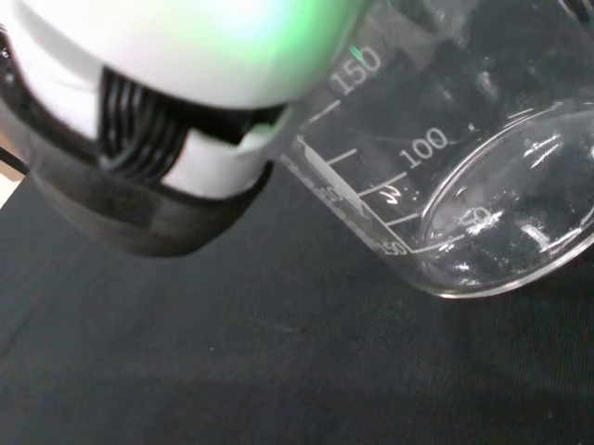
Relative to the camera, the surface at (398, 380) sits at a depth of 15.2 centimetres.
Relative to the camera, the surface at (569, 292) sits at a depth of 13.8 centimetres.
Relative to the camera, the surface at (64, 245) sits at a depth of 38.2 centimetres.
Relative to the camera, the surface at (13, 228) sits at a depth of 48.5 centimetres.
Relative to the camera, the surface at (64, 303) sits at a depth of 32.2 centimetres.
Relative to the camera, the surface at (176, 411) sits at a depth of 20.2 centimetres.
